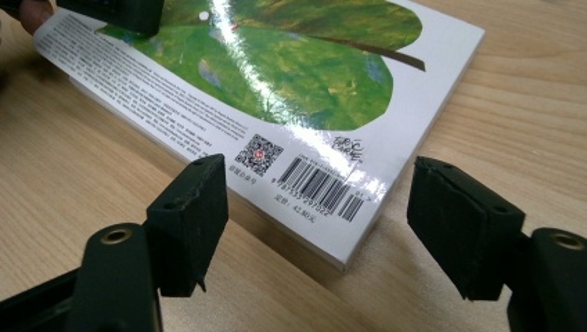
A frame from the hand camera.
Could you tell me how far apart the book near column 291, row 83 and the spot at pixel column 233, row 143 really are in cm? Round it.
Roughly 4 cm.
Guess how far the book near column 291, row 83 is from the lens. In cm, please. Round it.
Roughly 14 cm.
Checking: how far is the spot at pixel column 75, row 209 from the spot at pixel column 150, row 26 in cm? Round it.
Roughly 9 cm.
